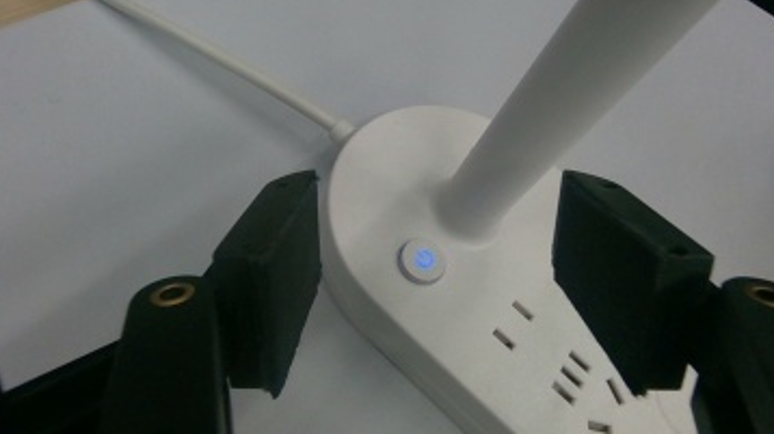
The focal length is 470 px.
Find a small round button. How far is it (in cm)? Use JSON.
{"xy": [422, 260], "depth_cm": 15.5}
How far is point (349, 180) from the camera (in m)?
0.17
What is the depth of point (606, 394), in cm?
15.1
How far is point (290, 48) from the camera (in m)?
0.23
